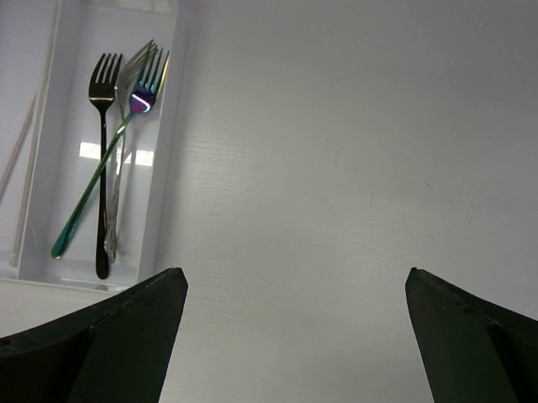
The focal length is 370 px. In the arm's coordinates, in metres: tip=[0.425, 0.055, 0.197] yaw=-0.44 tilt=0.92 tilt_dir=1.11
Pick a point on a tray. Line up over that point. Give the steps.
Tray: at (136, 215)
Going straight down, the gripper lands at: (291, 261)
Gap right in the picture ≈ -0.142 m
Gap up in the picture ≈ 0.043 m
Picture right, in the arm's axes = (cos(yaw), sin(yaw)) = (cos(-0.44), sin(-0.44)) = (0.905, -0.426)
Picture up, in the arm's axes = (-sin(yaw), cos(yaw)) = (0.426, 0.905)
Move = gap right × picture right + gap up × picture up = -0.142 × (0.905, -0.426) + 0.043 × (0.426, 0.905) = (-0.110, 0.099) m
Target = tip + move = (0.425, 0.055) + (-0.110, 0.099) = (0.315, 0.154) m
Distance to move = √((-0.110)² + 0.099²) = 0.148 m
Already lined up (within 0.02 m)? 0.148 ≥ 0.02, so no
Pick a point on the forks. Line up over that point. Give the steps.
Forks: at (103, 169)
Going straight down, the gripper lands at: (291, 261)
Gap right in the picture ≈ -0.169 m
Gap up in the picture ≈ 0.084 m
Picture right, in the arm's axes = (cos(yaw), sin(yaw)) = (cos(-0.44), sin(-0.44)) = (0.905, -0.426)
Picture up, in the arm's axes = (-sin(yaw), cos(yaw)) = (0.426, 0.905)
Move = gap right × picture right + gap up × picture up = -0.169 × (0.905, -0.426) + 0.084 × (0.426, 0.905) = (-0.117, 0.148) m
Target = tip + move = (0.425, 0.055) + (-0.117, 0.148) = (0.308, 0.203) m
Distance to move = √((-0.117)² + 0.148²) = 0.189 m
Already lined up (within 0.02 m)? 0.189 ≥ 0.02, so no
